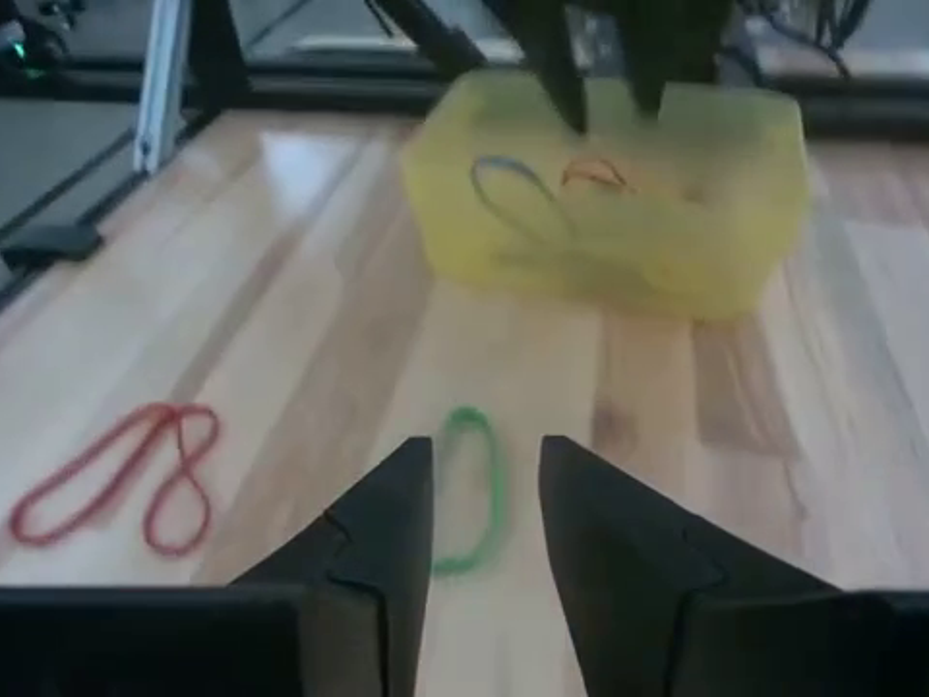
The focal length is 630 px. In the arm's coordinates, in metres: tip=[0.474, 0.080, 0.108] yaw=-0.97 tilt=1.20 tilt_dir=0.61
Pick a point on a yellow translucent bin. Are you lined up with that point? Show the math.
Yellow translucent bin: at (643, 213)
Going straight down, the gripper lands: below the image
Gap right in the image ≈ 0.084 m
Gap up in the image ≈ 0.183 m
Image right, in the arm's axes = (cos(yaw), sin(yaw)) = (cos(-0.97), sin(-0.97)) = (0.565, -0.825)
Image up, in the arm's axes = (-sin(yaw), cos(yaw)) = (0.825, 0.565)
Move = gap right · image right + gap up · image up = 0.084 · (0.565, -0.825) + 0.183 · (0.825, 0.565) = (0.198, 0.034) m
Target = tip + move = (0.474, 0.080) + (0.198, 0.034) = (0.672, 0.114) m
Distance to move = √(0.198² + 0.034²) = 0.201 m
Lined up (within 0.02 m)? 0.201 ≥ 0.02, so no
